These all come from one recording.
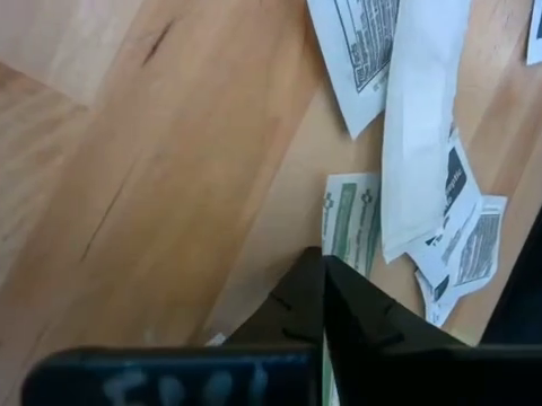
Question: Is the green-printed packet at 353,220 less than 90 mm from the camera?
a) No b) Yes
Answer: a)

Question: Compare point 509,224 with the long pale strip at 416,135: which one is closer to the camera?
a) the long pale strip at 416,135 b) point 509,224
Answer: a)

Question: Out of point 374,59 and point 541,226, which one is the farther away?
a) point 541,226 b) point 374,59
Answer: a)

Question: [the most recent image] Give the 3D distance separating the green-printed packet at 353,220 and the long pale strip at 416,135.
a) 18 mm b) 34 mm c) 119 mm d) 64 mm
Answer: b)

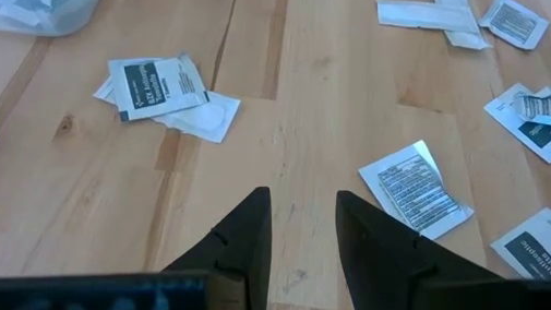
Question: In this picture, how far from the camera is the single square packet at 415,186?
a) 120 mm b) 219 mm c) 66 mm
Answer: b)

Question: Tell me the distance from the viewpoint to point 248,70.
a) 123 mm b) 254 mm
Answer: b)

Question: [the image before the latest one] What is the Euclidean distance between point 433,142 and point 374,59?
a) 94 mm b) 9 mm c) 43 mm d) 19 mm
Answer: c)

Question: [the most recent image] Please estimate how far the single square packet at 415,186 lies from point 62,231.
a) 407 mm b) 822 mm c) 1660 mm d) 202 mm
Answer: d)

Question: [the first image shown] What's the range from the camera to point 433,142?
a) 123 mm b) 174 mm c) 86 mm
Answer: a)

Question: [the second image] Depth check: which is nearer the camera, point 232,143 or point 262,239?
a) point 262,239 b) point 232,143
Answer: a)

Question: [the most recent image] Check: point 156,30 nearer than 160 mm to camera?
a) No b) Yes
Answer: a)

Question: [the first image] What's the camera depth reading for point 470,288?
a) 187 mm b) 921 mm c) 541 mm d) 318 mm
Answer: a)

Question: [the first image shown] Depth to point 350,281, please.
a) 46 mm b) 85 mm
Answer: b)

